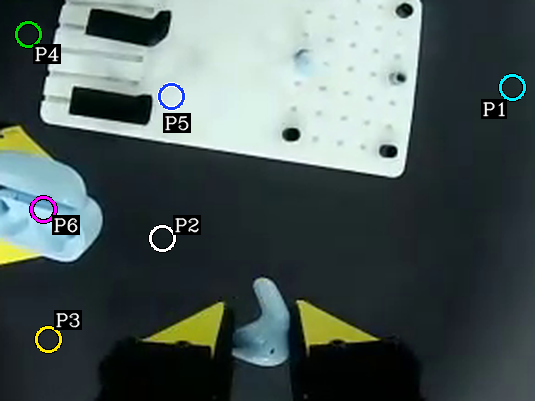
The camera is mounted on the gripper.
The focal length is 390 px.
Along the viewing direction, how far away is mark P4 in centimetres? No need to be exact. Roughly 26 cm
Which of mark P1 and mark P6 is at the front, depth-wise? Mark P6
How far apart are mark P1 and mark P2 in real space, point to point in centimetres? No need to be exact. Roughly 35 cm
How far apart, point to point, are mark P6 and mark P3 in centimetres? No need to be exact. Roughly 24 cm
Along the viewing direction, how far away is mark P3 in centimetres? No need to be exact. Roughly 30 cm
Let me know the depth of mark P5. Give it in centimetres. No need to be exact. Roughly 27 cm
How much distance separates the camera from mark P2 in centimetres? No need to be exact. Roughly 30 cm
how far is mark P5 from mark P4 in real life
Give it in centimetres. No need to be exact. Roughly 14 cm
